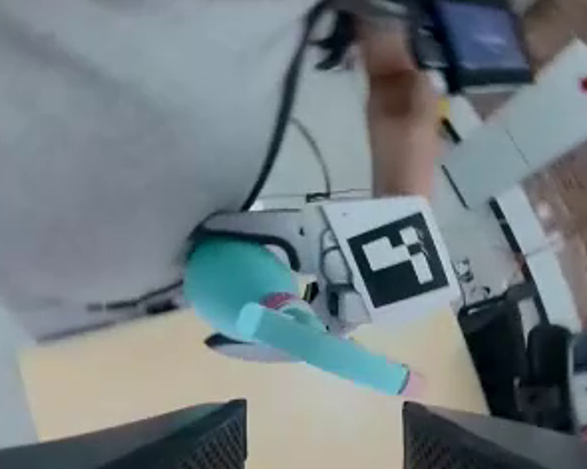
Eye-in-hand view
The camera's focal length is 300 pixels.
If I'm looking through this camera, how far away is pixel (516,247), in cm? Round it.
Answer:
244 cm
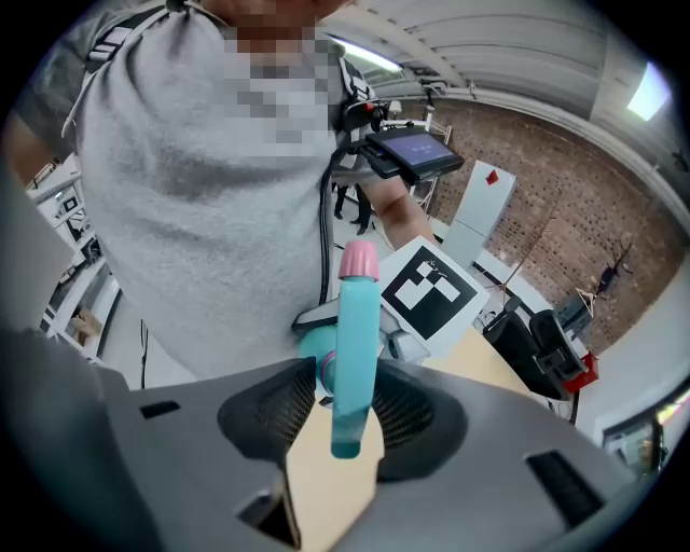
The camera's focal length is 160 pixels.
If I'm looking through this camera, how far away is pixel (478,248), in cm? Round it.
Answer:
179 cm
